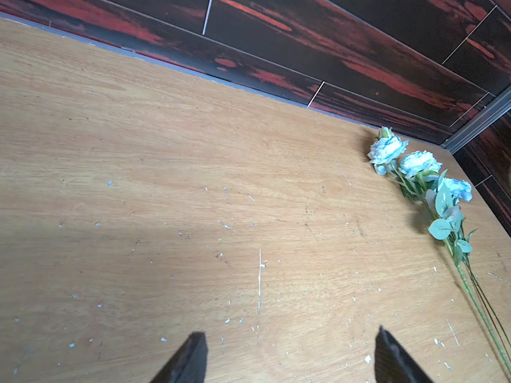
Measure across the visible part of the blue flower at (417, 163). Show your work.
True span ≈ 6.4 cm
Edge pixels: (399, 168), (435, 159)
Apparent span = sqrt((435 - 399)^2 + (168 - 159)^2) = 37 px
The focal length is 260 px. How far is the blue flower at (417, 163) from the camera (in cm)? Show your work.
Depth = focal length * true span / apparent span = 260 * 6.4 / 37 = 45.0 cm
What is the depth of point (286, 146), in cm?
39.5
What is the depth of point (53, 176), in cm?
22.0
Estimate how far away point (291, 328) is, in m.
0.244
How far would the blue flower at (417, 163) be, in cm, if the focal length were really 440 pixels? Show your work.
Depth = focal length * true span / apparent span = 440 * 6.4 / 37 = 76.1 cm
